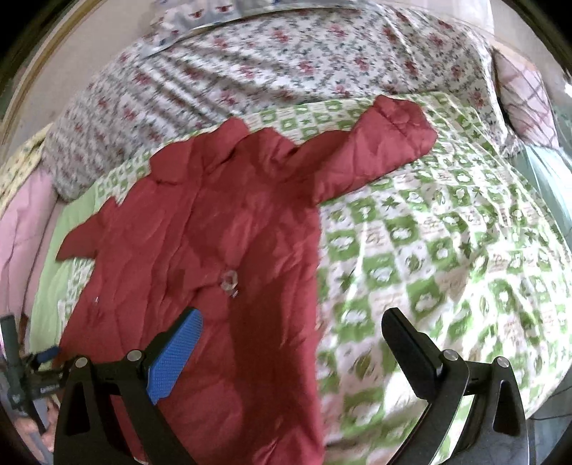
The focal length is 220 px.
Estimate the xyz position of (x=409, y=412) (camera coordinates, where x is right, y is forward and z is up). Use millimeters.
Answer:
(106, 131, -149)

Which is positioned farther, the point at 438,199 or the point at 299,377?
the point at 438,199

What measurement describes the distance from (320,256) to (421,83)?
0.58 meters

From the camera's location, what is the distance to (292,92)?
45.1 centimetres

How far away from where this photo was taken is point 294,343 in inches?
6.22

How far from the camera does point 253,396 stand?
0.15 meters

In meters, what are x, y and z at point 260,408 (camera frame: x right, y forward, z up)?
(-0.024, 0.141, -0.132)

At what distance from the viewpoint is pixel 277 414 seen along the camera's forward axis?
12.8 centimetres

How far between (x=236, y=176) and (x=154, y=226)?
182 millimetres

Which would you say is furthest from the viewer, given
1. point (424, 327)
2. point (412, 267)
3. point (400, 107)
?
point (400, 107)

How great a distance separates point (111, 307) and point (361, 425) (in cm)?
38.8

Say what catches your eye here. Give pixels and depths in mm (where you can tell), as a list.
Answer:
- floral quilt [286, 61]: 403 mm
- checked pillow [526, 89]

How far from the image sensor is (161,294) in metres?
0.27

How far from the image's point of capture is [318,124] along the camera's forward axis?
436 mm

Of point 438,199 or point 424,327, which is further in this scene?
point 438,199

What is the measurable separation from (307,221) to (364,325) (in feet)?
0.45

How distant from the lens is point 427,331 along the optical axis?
0.16 metres

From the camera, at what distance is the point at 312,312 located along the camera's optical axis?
0.601ft
